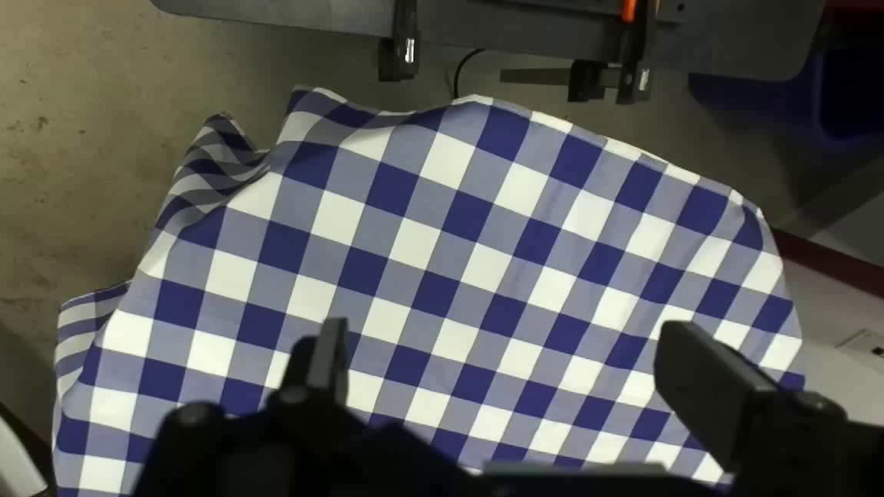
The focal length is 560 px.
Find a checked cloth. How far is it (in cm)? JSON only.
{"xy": [507, 242], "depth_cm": 60.1}
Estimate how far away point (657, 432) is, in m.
0.73
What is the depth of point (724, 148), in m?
1.65
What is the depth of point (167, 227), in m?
0.59
